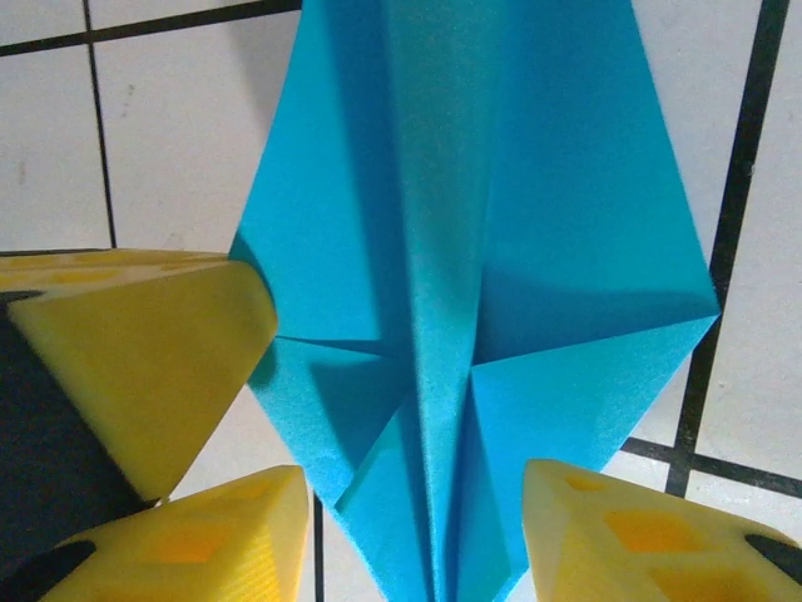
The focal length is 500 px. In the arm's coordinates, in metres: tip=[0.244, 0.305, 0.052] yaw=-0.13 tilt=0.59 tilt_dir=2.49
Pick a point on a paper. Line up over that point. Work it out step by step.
Paper: pixel (466, 232)
Where the gripper would land: (472, 430)
Offset right in the image ≈ -0.001 m
Offset up in the image ≈ 0.046 m
Image right, in the arm's axes = (cos(yaw), sin(yaw)) = (cos(-0.13), sin(-0.13)) = (0.992, -0.130)
Image up, in the arm's axes = (-sin(yaw), cos(yaw)) = (0.130, 0.992)
Move = offset right × image right + offset up × image up = -0.001 × (0.992, -0.130) + 0.046 × (0.130, 0.992) = (0.005, 0.046) m
New position = tip + move = (0.244, 0.305) + (0.005, 0.046) = (0.249, 0.351) m
Length of the move = √(0.005² + 0.046²) = 0.046 m
Already lined up (within 0.02 m)? 0.046 ≥ 0.02, so no
